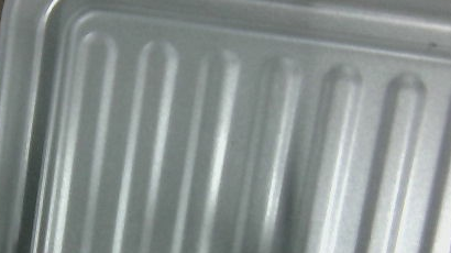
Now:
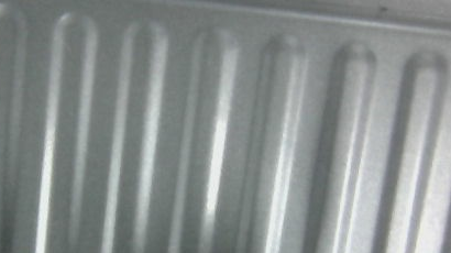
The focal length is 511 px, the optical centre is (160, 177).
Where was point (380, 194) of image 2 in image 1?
[425, 209]
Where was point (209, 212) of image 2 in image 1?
[270, 220]
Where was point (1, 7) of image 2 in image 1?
[94, 34]
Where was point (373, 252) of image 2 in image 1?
out of view
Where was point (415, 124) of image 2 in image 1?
out of view
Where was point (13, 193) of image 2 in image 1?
[96, 196]
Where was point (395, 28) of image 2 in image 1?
[443, 61]
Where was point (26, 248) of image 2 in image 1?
[105, 245]
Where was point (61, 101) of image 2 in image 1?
[142, 117]
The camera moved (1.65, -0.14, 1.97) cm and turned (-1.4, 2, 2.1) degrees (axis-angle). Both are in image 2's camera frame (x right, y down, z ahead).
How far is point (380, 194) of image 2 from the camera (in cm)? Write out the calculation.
Match in image 1: (425, 209)
Lens distortion: small
With the camera's turn undone = (425, 209) rotated by (1.4, -2, -2.1) degrees = (403, 187)
Parallax in x = 403 − 380 = 23 px
Pixels from centre = 403 − 160 = 243 px
Depth = (focal length × move right − pixels from centre × move ahead) ÷ parallax = (511 × 1.65 − 243 × 1.97) ÷ 23 = (843.15 − 478.71) ÷ 23 = 364.44 ÷ 23 = 15.8 cm
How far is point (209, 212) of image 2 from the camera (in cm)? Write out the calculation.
Match in image 1: (270, 220)
Lens distortion: small
With the camera's turn undone = (270, 220) rotated by (1.4, -2, -2.1) degrees = (253, 204)
Parallax in x = 253 − 209 = 44 px
Pixels from centre = 253 − 160 = 93 px
Depth = (focal length × move right − pixels from centre × move ahead) ÷ parallax = (511 × 1.65 − 93 × 1.97) ÷ 44 = (843.15 − 183.21) ÷ 44 = 659.94 ÷ 44 = 15.0 cm
